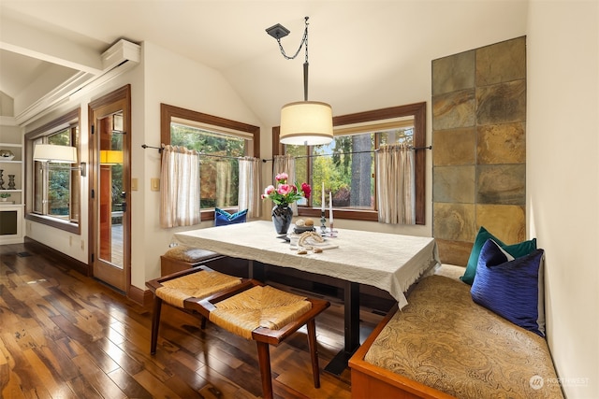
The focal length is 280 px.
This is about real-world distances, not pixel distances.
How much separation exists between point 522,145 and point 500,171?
0.82ft

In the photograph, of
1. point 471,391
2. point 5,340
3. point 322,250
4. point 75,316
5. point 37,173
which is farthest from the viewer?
point 37,173

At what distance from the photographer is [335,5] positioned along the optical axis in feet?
7.43

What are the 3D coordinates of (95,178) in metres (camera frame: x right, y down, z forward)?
(-2.44, -0.25, 3.41)

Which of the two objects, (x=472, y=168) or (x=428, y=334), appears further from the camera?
(x=472, y=168)

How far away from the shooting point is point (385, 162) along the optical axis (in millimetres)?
3066

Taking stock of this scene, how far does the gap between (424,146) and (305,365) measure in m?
2.26

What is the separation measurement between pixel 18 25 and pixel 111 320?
2.70 meters

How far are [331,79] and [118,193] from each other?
8.76 feet

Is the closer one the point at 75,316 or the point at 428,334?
the point at 428,334

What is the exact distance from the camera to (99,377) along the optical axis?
1.70 meters

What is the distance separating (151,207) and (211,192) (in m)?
0.90

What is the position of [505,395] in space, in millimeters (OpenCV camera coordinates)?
(676, 644, 934)

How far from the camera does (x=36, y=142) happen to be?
5.36 m

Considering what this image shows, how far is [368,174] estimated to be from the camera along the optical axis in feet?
11.1

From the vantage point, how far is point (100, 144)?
3387mm

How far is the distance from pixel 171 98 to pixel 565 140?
10.3 feet

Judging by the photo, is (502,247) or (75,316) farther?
(75,316)

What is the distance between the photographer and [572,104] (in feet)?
2.84

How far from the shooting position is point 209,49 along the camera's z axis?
9.71ft

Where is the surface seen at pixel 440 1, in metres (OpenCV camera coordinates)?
(1.08, -1.53, 2.19)

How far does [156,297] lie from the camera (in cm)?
191

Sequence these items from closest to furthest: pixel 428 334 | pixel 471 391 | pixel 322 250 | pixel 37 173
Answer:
pixel 471 391
pixel 428 334
pixel 322 250
pixel 37 173
